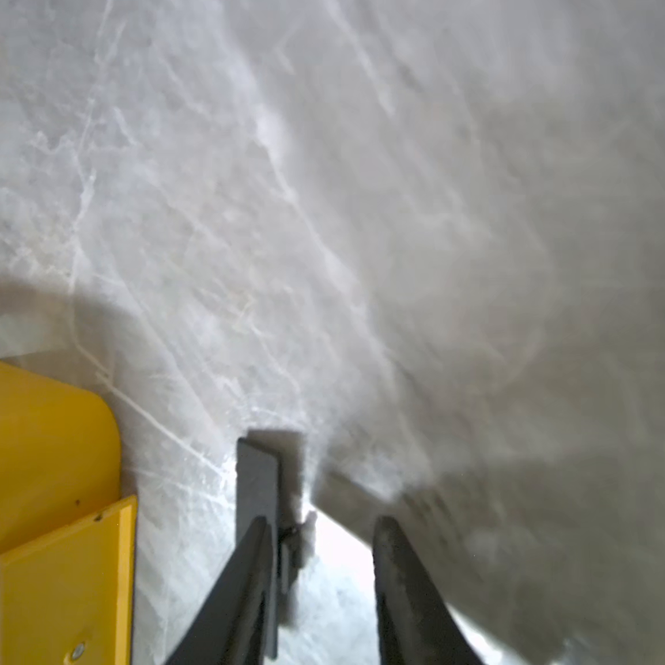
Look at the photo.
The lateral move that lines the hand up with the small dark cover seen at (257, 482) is 0.019 meters left.
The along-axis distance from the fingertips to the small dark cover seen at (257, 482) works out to 0.017 meters.
